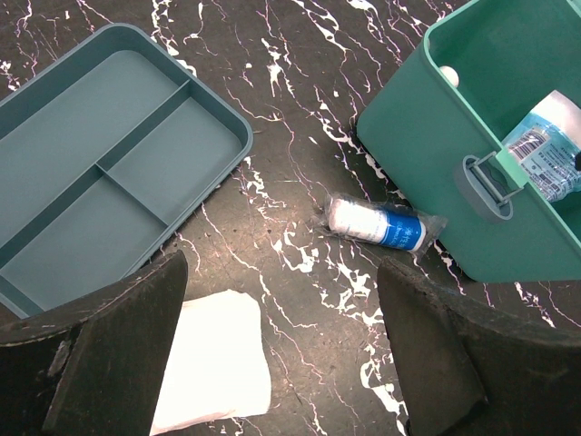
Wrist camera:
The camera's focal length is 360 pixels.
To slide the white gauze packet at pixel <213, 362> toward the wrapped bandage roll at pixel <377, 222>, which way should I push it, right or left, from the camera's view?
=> right
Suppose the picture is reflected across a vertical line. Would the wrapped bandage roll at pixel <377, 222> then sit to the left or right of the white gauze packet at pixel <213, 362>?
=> left
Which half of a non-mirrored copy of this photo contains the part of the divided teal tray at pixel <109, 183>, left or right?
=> left
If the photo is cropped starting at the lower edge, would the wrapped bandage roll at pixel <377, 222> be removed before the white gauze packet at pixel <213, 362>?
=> no
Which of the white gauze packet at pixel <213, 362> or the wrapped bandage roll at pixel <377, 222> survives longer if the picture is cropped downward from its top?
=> the white gauze packet
